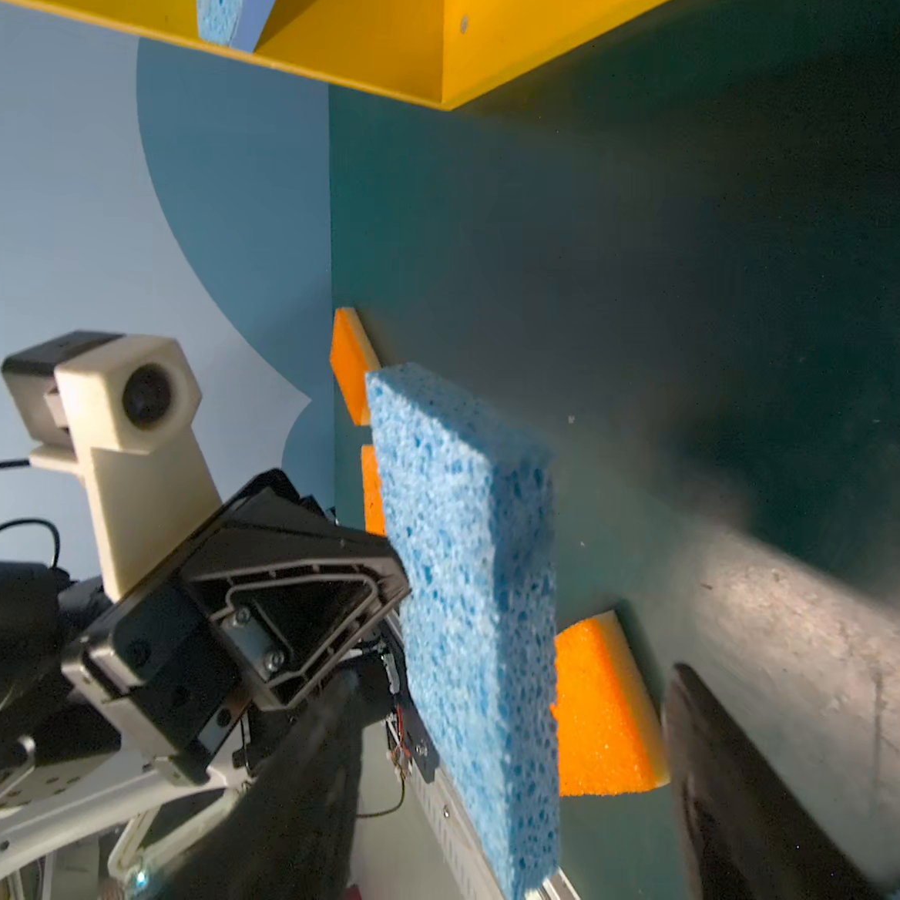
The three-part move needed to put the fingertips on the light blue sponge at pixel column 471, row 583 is 0.005 meters to the left, 0.002 meters up and 0.025 meters forward.
